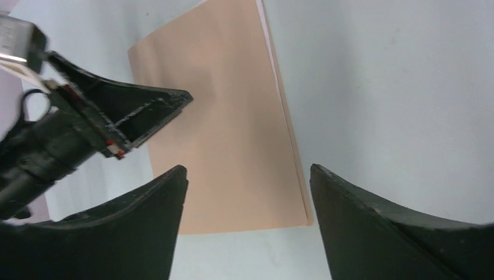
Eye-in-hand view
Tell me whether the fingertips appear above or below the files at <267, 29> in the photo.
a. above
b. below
b

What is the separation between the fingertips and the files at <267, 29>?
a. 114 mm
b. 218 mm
b

